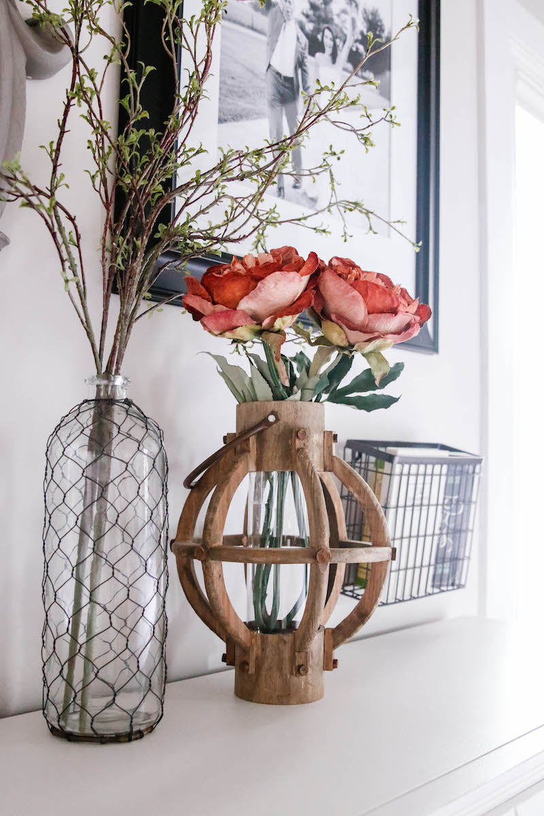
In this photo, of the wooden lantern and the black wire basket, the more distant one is the black wire basket.
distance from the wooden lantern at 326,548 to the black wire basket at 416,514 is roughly 42.2 centimeters
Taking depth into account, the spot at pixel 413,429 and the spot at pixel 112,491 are 67.3 centimeters apart.
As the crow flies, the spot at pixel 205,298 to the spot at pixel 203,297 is 0.2 centimeters.
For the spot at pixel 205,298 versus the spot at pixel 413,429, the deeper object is the spot at pixel 413,429.
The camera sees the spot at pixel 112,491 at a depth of 95.4 centimeters.
